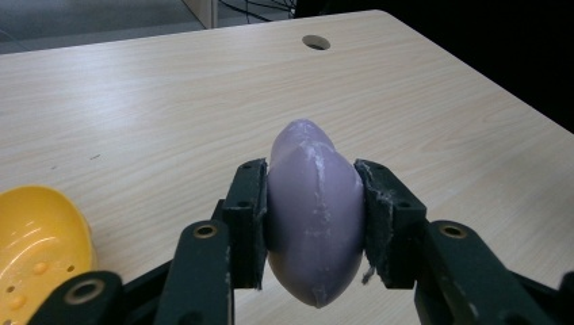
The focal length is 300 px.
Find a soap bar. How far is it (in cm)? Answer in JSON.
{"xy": [314, 209], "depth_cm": 7.7}
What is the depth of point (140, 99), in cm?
33.9
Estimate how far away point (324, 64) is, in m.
0.46
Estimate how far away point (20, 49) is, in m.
1.45
